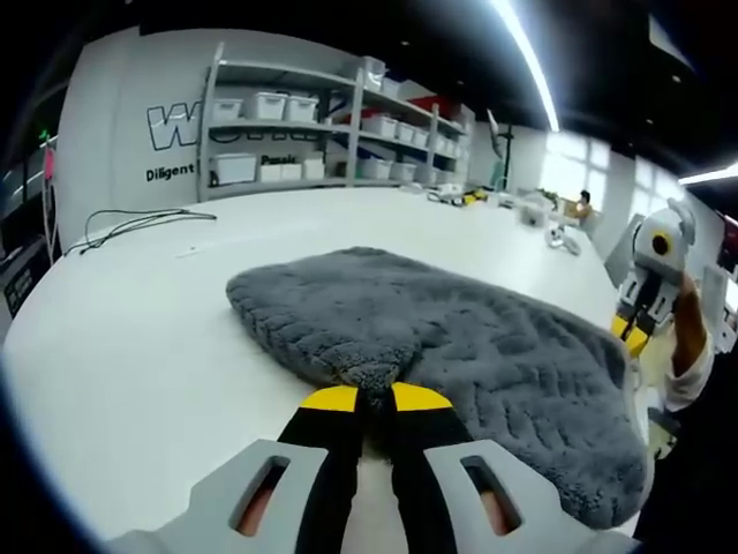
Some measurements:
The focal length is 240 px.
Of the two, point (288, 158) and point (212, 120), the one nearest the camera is point (212, 120).
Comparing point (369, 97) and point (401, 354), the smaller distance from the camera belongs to point (401, 354).
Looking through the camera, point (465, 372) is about 0.12 metres away.
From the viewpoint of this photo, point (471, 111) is 3.92 metres away.
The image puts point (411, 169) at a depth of 3.28 metres.
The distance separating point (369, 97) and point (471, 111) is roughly 2.86 metres.
